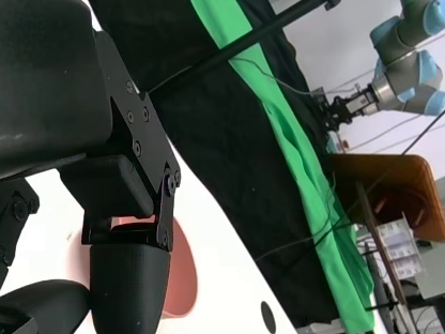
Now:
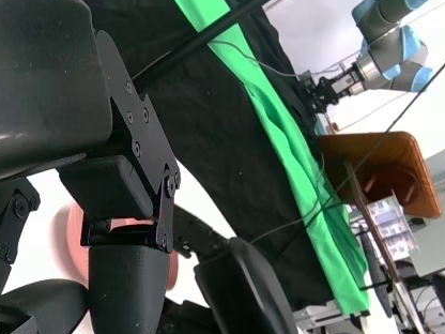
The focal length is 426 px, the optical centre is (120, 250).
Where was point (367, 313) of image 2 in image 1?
[371, 333]
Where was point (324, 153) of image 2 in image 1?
[336, 172]
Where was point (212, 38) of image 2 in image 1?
[233, 55]
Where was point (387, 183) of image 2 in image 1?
[398, 206]
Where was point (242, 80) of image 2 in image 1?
[260, 97]
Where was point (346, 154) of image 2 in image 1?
[358, 175]
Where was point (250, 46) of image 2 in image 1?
[269, 64]
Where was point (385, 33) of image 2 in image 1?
[402, 56]
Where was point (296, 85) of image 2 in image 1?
[311, 102]
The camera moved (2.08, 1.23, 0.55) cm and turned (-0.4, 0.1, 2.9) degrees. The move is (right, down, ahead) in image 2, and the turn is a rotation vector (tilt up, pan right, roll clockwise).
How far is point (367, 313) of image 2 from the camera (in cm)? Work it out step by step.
Same point in image 1: (371, 333)
Lens distortion: small
With the camera's turn undone = (371, 333) rotated by (0.4, -0.1, -2.9) degrees = (373, 317)
Disparity in x = 373 − 367 = 6 px, too small to triangulate
Depth ≈ 111.9 cm
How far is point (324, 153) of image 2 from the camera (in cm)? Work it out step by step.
Same point in image 1: (336, 172)
Lens distortion: small
With the camera's turn undone = (336, 172) rotated by (0.4, -0.1, -2.9) degrees = (331, 158)
Disparity in x = 331 − 324 = 7 px, too small to triangulate
Depth ≈ 122.5 cm
